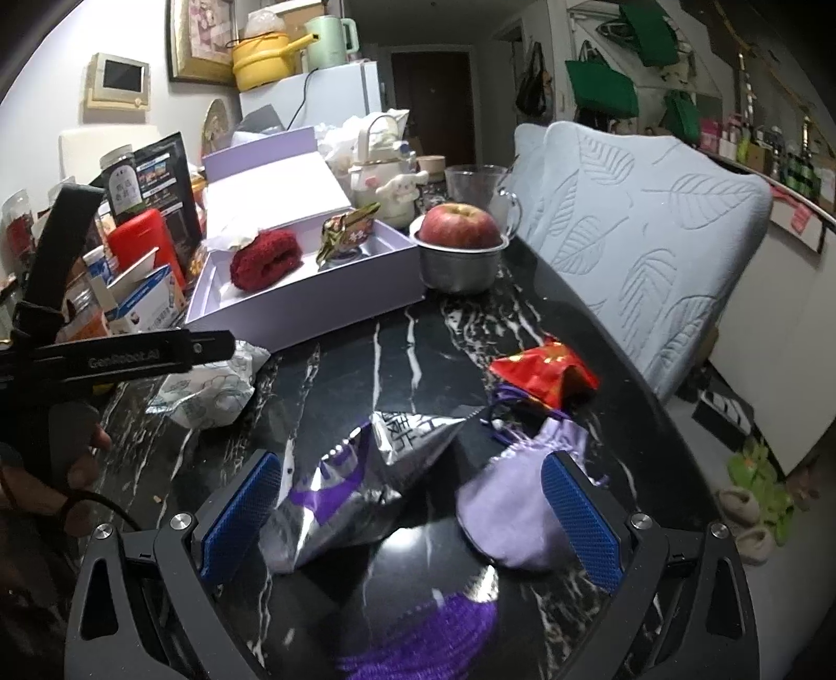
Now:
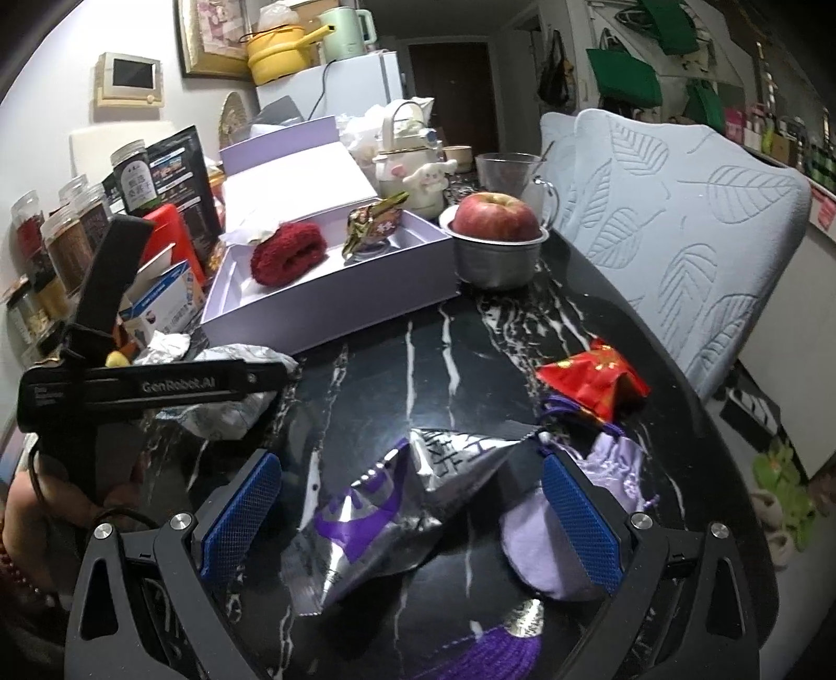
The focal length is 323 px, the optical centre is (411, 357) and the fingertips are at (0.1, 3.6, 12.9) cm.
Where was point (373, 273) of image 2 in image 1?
[345, 278]
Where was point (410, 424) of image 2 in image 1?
[376, 414]
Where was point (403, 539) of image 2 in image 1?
[367, 511]
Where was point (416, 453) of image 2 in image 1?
[377, 432]
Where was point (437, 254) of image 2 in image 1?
[404, 261]
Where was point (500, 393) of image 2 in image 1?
[459, 387]
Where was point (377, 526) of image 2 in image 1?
[343, 494]
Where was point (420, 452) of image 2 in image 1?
[381, 431]
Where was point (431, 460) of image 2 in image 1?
[390, 437]
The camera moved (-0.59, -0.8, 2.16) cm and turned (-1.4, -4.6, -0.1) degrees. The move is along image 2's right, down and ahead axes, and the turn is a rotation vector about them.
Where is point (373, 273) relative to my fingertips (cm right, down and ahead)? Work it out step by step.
Match in image 1: (345, 278)
Lens distortion: small
With the camera's turn undone = (345, 278) rotated by (1.4, 4.6, 0.1) degrees = (371, 271)
Parallax in x = 371 - 373 = -2 px, too small to triangulate
Depth by eye ≈ 24.9 cm
Right of the camera = (x - centre x) · depth / focal length = (373 - 411) · 24.9 / 323 = -2.9 cm
Down from the camera = (y - centre y) · depth / focal length = (273 - 357) · 24.9 / 323 = -6.5 cm
From the fingertips = (right, down, depth) - fingertips = (-2.9, -6.5, 24.9) - (0.1, 3.6, 12.9) = (-3.0, -10.1, 12.0) cm
Between the fingers? no
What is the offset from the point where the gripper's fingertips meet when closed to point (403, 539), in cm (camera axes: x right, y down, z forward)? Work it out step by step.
Match in image 1: (367, 511)
Lens distortion: too large to triangulate
Depth by eye ≈ 11.5 cm
Right of the camera ≈ -0.3 cm
Down from the camera ≈ 7.3 cm
From the fingertips = (right, down, depth) - fingertips = (-0.3, 7.3, 11.5) - (0.1, 3.6, 12.9) = (-0.4, 3.7, -1.4) cm
Between the fingers? no
